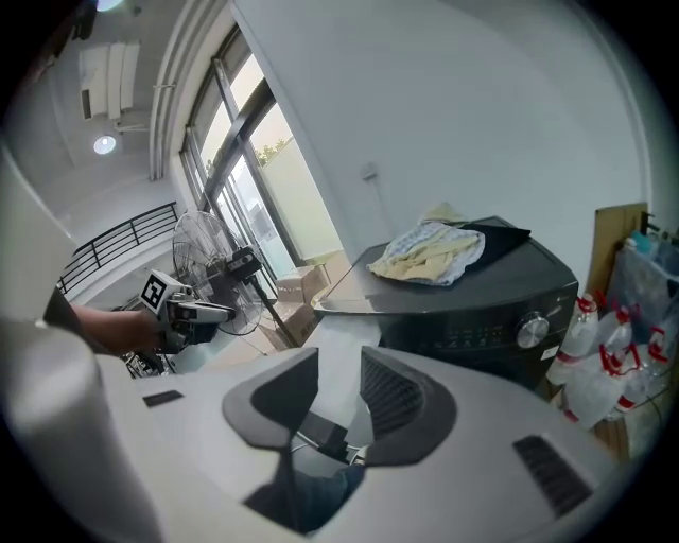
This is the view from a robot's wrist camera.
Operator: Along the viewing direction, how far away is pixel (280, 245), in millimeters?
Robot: 2098
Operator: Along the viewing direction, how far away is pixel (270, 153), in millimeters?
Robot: 1503
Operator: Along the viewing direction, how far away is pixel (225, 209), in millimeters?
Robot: 2442
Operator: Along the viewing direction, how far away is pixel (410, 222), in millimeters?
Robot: 872
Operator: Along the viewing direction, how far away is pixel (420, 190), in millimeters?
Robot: 761
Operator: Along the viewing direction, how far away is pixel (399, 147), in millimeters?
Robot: 705
